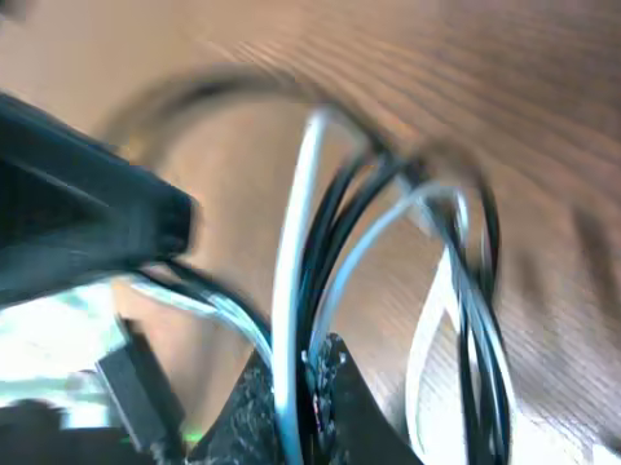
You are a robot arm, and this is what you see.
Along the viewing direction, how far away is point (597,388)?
The depth of point (597,388) is 18.9 centimetres.
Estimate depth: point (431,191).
From where the picture was taken, point (431,191) is about 28.0 centimetres away.
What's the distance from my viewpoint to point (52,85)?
Measured from the camera, point (52,85) is 71.4 centimetres away.
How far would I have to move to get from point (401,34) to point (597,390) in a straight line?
The vector from point (401,34) to point (597,390) has a length of 28.5 centimetres.
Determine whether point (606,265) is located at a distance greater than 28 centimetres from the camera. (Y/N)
N
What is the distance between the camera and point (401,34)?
Point (401,34) has a depth from the camera of 34.6 centimetres.
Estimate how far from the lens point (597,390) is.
The distance from the camera to point (597,390) is 18.8 centimetres.
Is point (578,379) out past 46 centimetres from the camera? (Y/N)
N
